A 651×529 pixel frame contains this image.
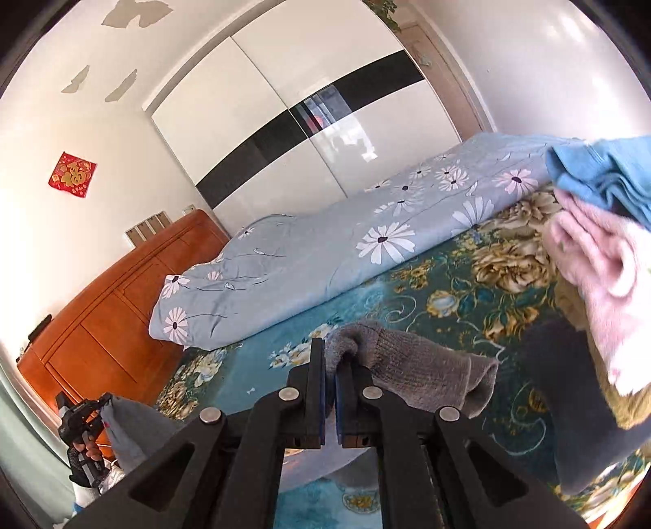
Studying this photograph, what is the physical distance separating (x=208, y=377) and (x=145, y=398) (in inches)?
17.33

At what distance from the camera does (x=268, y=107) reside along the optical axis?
1545 mm

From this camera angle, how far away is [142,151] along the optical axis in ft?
4.87

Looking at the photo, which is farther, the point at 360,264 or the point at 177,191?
the point at 177,191

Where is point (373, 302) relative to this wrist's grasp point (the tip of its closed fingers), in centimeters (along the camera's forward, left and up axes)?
(49.4, -12.4, -1.9)

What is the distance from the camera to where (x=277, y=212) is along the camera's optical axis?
1.99 m

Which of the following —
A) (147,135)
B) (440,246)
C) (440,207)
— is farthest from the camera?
(147,135)

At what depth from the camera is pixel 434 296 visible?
50.4cm

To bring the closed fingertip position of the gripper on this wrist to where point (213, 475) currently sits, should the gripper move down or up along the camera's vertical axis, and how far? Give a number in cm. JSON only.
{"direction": "down", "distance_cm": 1.8}

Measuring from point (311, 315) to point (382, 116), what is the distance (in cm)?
158.0

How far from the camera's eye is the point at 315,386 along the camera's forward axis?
85mm

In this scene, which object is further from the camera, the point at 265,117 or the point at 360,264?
the point at 265,117

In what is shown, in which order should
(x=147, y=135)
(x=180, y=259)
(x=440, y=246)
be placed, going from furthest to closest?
1. (x=147, y=135)
2. (x=180, y=259)
3. (x=440, y=246)

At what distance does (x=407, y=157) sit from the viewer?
1.64m

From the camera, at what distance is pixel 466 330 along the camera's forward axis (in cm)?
38.0

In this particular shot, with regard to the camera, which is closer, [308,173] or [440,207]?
[440,207]

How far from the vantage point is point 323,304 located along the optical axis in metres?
0.77

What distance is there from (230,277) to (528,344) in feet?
3.95

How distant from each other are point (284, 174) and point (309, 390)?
6.456ft

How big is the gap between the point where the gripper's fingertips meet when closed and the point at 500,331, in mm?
355

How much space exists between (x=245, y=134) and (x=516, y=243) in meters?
1.95

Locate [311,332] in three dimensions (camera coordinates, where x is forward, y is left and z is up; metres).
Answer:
(0.689, 0.036, -0.146)

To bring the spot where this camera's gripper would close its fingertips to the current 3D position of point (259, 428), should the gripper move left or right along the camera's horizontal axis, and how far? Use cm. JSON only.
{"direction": "left", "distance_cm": 2.0}

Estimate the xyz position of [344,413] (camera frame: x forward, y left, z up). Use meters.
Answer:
(0.075, -0.007, -0.045)

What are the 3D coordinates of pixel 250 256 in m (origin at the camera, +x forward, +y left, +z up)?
(1.304, 0.395, 0.129)

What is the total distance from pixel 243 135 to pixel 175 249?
40.94 inches

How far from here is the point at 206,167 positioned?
184.5 cm
